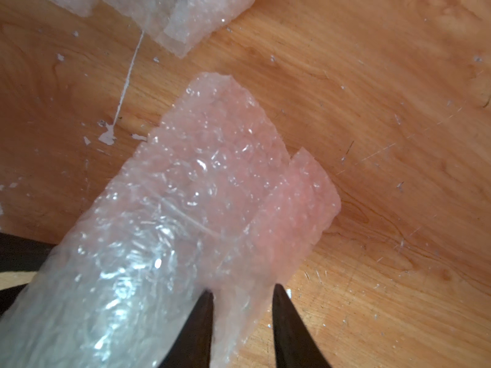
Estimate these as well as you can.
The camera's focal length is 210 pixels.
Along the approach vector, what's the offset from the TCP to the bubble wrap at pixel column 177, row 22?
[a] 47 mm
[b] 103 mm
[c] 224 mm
b
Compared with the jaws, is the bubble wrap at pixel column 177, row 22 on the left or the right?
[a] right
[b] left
b
